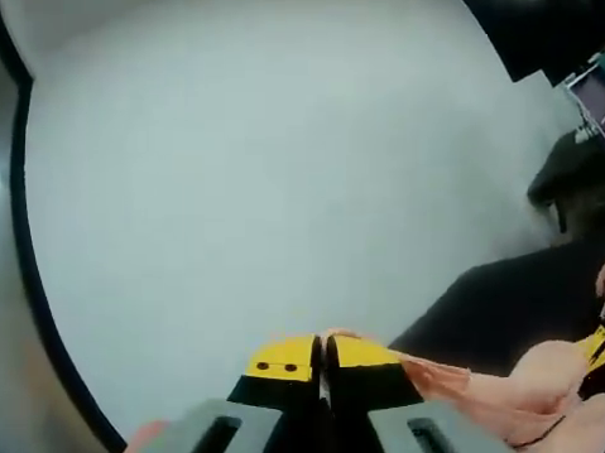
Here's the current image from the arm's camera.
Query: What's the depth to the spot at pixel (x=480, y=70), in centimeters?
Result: approx. 103.8cm
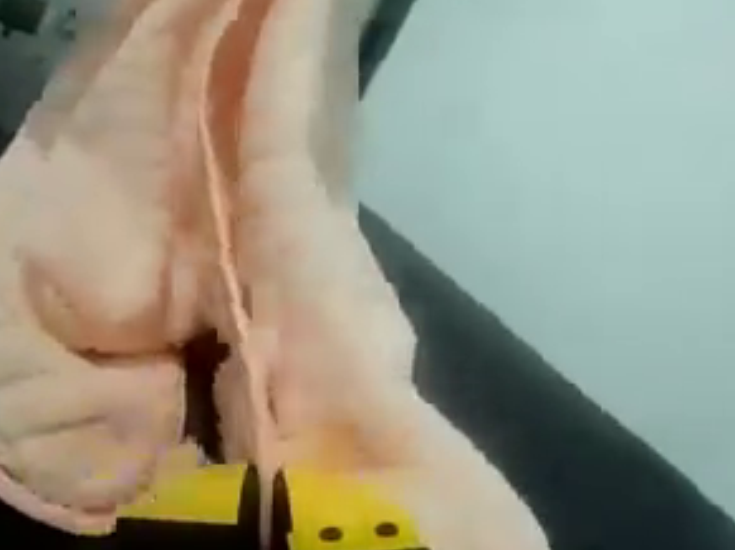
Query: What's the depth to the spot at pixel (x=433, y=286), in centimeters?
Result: approx. 66.9cm
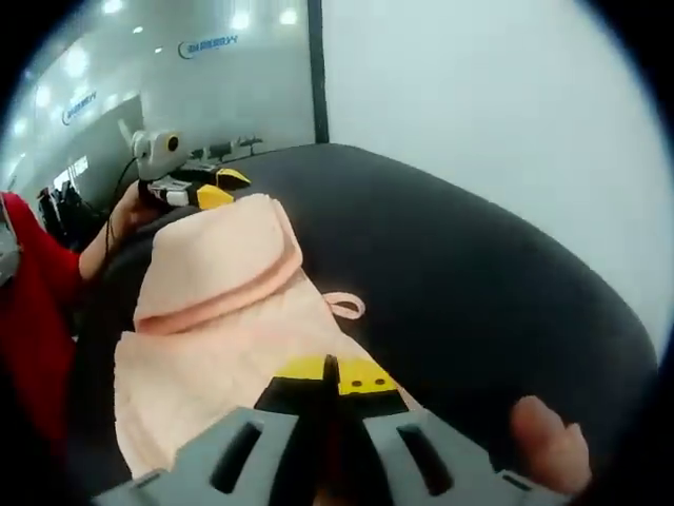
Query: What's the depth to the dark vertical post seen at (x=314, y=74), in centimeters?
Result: approx. 71.1cm
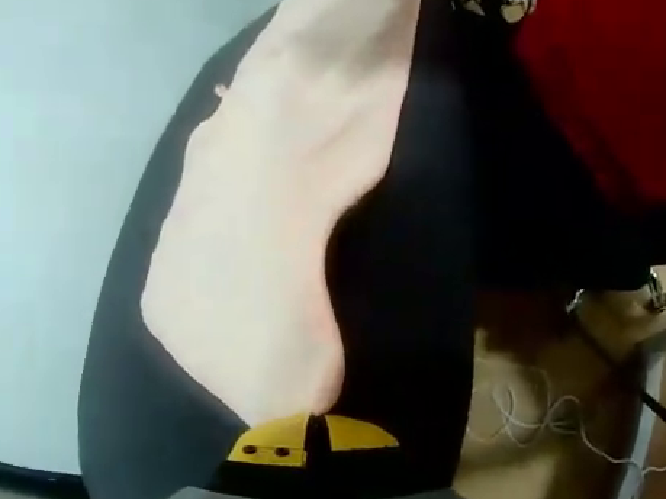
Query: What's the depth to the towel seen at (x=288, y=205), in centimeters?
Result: approx. 18.5cm
